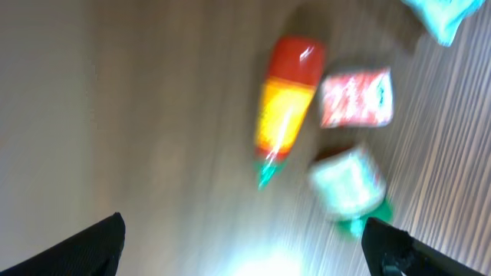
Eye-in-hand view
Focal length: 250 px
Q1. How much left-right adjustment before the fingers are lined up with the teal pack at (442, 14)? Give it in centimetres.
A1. right: 19.0 cm

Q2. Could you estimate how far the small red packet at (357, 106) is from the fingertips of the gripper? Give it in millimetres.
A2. 241 mm

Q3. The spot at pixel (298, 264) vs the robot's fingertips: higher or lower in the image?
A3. lower

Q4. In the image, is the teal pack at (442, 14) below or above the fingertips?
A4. above

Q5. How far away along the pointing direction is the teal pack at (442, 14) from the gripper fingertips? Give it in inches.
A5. 7.7 in

